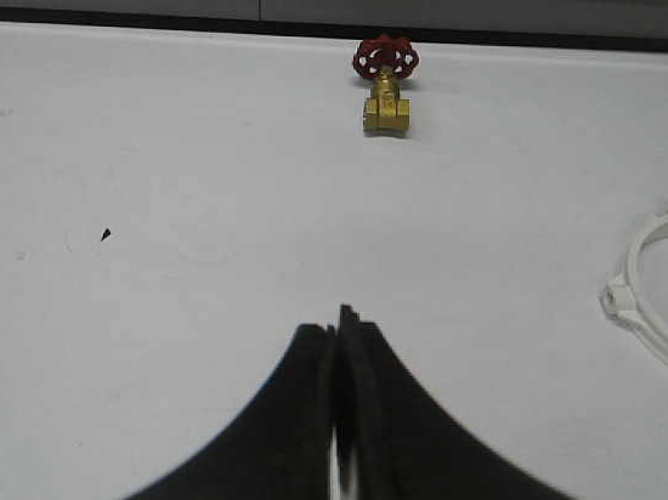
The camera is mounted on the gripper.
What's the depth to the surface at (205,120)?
46cm
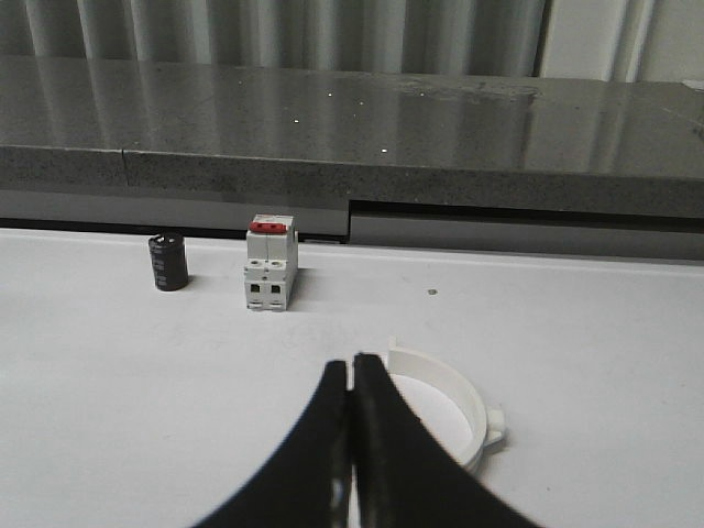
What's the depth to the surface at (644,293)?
52cm
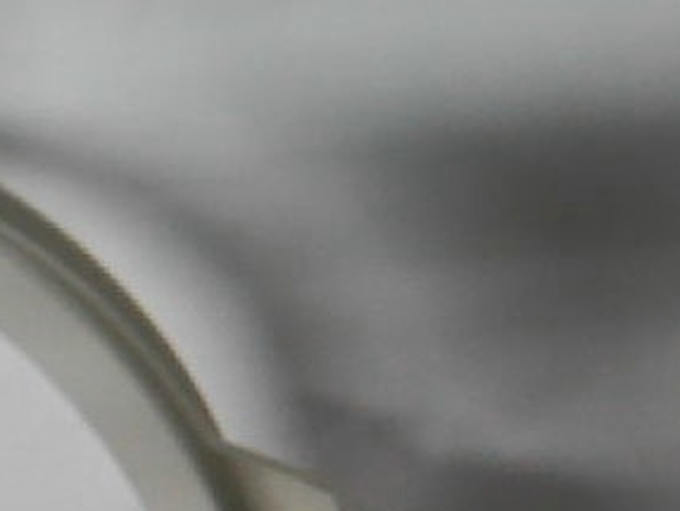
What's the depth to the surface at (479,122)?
15cm
